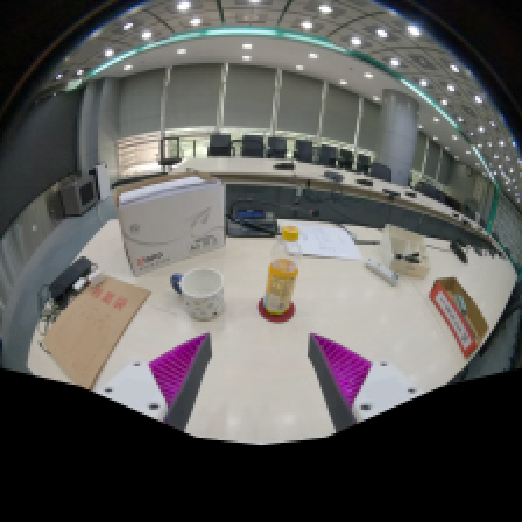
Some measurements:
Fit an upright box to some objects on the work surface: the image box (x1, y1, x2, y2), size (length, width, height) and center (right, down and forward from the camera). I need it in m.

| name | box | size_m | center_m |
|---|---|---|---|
| white mug | [170, 268, 224, 319] | [0.125, 0.097, 0.082] | [-0.145, 0.079, 0.445] |

